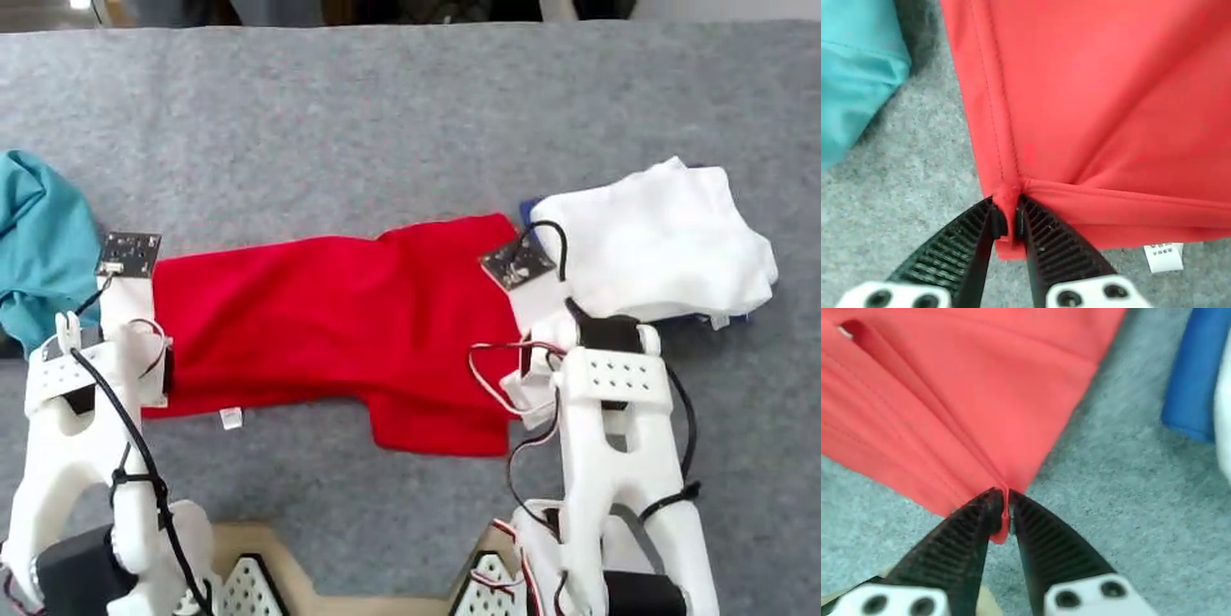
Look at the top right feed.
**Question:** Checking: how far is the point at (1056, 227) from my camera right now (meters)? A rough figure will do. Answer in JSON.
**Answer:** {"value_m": 0.10}

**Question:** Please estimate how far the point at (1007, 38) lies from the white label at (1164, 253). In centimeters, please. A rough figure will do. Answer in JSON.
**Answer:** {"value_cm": 12}

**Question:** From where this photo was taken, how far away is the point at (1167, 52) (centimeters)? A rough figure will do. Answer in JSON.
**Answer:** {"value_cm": 11}

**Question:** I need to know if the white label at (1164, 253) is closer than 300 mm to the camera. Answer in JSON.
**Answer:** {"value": true}

